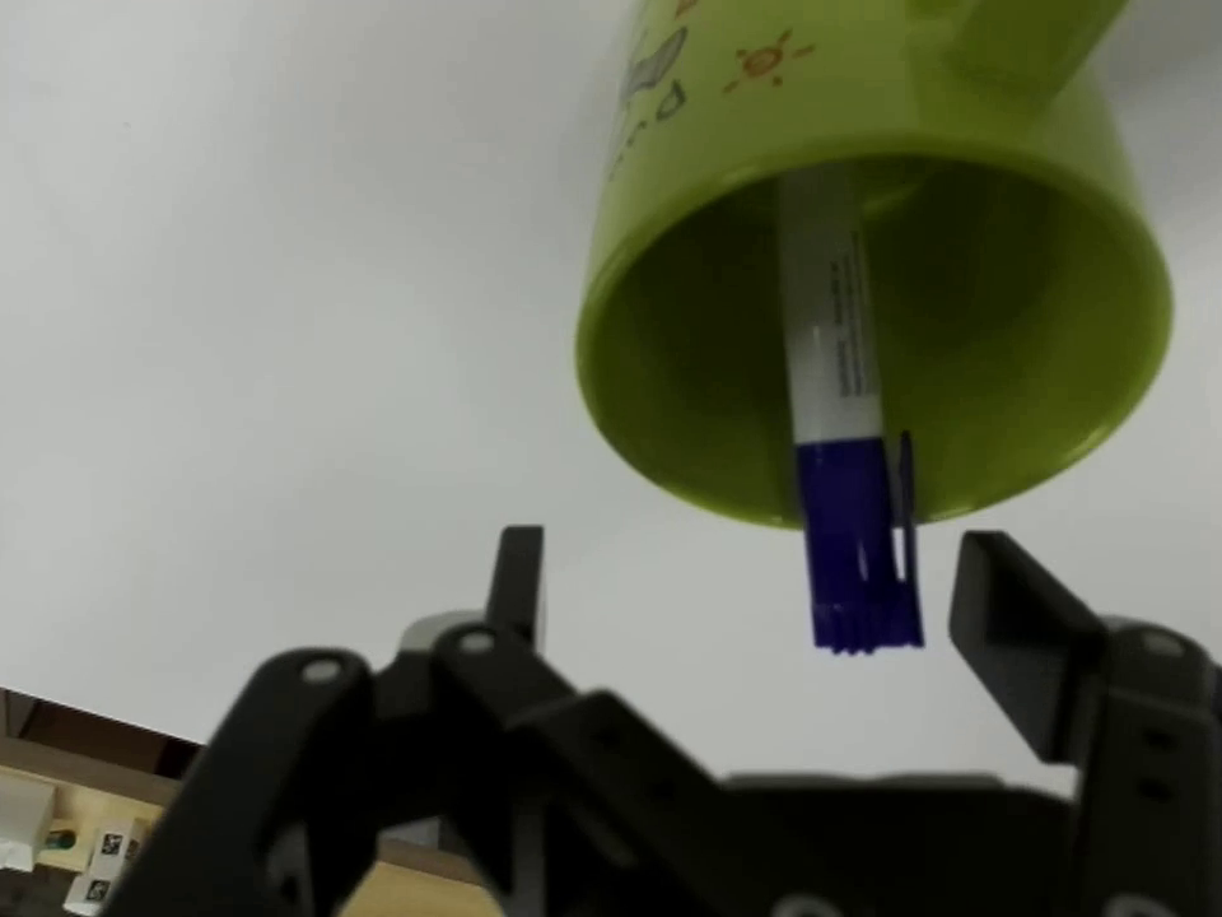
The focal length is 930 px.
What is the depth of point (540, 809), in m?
0.095
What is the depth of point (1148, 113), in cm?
20.8
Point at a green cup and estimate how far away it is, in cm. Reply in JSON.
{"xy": [987, 306], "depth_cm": 18.5}
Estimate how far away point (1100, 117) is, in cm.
13.9
